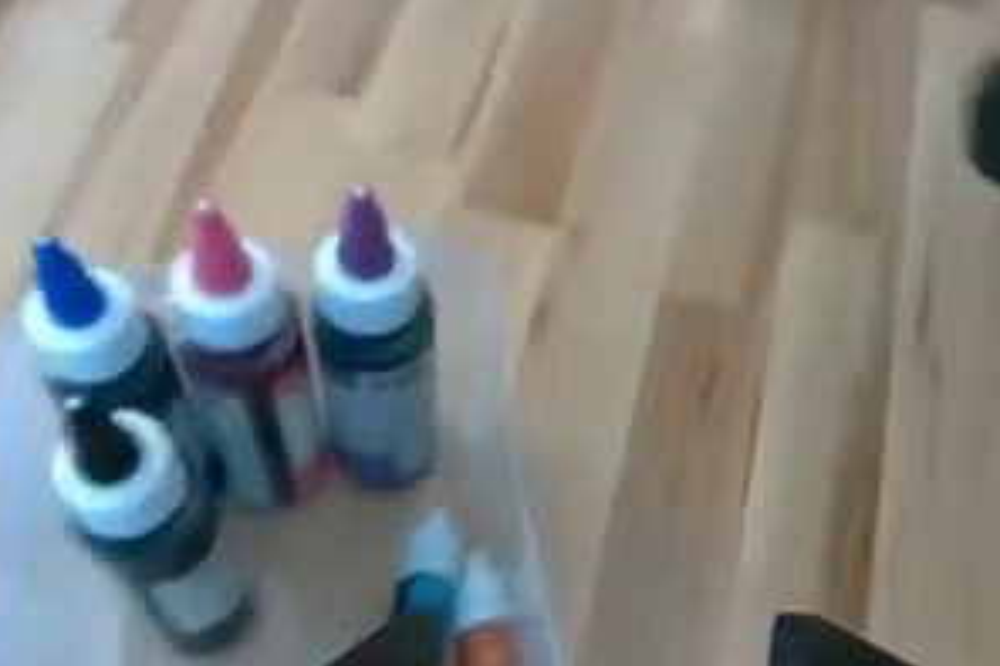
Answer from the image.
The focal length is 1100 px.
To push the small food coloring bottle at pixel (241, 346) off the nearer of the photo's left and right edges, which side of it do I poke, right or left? right
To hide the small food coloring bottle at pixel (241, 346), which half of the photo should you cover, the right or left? left
